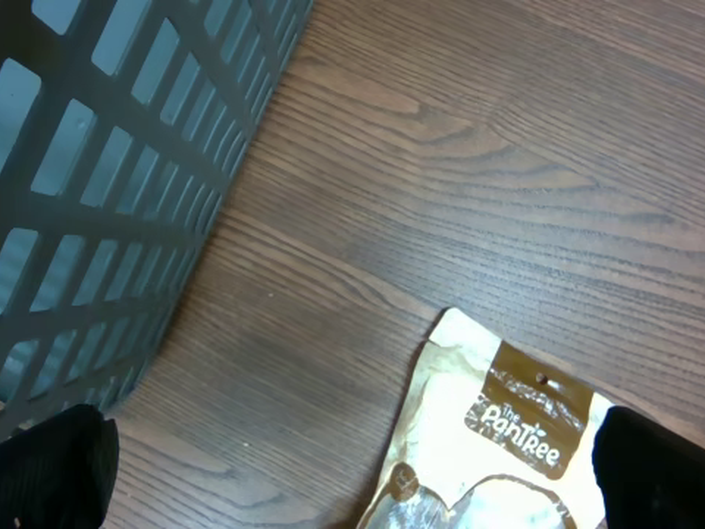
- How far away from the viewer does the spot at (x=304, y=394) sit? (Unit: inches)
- I'd say 13.0 inches.
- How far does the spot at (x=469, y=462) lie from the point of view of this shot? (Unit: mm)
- That's 302 millimetres.
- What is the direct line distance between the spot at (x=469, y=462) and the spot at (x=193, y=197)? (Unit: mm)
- Roughly 232 millimetres in a straight line.
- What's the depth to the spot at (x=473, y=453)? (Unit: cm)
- Somewhere near 30.3 centimetres.
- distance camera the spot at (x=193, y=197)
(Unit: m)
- The spot at (x=193, y=197) sits about 0.257 metres away.
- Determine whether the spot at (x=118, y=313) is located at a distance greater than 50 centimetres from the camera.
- no
